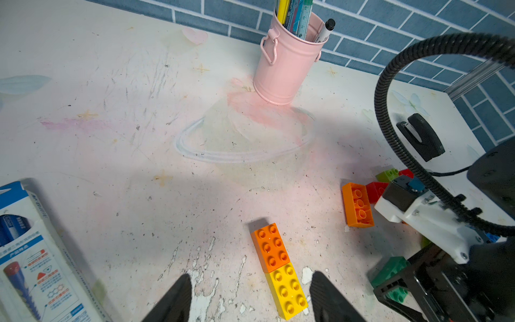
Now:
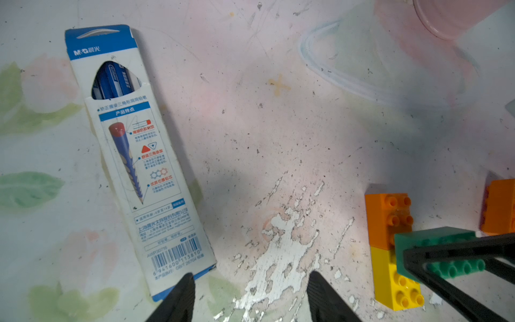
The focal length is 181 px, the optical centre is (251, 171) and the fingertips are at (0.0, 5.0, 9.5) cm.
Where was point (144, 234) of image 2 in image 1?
out of view
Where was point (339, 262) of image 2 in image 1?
[241, 297]
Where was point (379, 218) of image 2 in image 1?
[259, 249]
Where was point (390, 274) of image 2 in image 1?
[276, 290]
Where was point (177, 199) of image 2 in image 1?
[75, 306]
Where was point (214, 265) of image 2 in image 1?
out of view
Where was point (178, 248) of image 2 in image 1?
out of view
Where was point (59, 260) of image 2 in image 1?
out of view
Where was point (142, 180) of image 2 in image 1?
[39, 303]
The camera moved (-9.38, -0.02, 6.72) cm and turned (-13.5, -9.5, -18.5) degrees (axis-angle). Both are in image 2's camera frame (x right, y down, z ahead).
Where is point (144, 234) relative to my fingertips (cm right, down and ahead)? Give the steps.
Same point in image 1: out of view, so can't triangulate
Depth ≈ 12.9 cm
Right of the camera ≈ -7.6 cm
Down from the camera ≈ 4.2 cm
Offset = (right, down, depth) − fingertips = (-7.6, 4.2, 12.9) − (0.0, 5.0, 9.5) = (-7.6, -0.8, 3.4) cm
Between the fingers? no
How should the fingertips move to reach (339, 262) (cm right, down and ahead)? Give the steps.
Same point in image 1: (241, 297)
Lens distortion: small
Corrected for the turn = (241, 297) rotated by (13.5, 9.5, 18.5) degrees = (242, 238)
Disparity in x = 242 − 339 = -97 px
Pixels from centre = 242 − 251 = -9 px
Depth = (focal length × move right − pixels from centre × move ahead) / disparity = (181 × (-9.38) − (-9) × 6.72) / (-97) = (-1697.78 − (-60.48)) / (-97) = -1637.3 / (-97) = 16.9 cm
Right of the camera ≈ 8.2 cm
Down from the camera ≈ 7.9 cm
Offset = (right, down, depth) − fingertips = (8.2, 7.9, 16.9) − (0.0, 5.0, 9.5) = (8.2, 2.9, 7.4) cm
Between the fingers? no
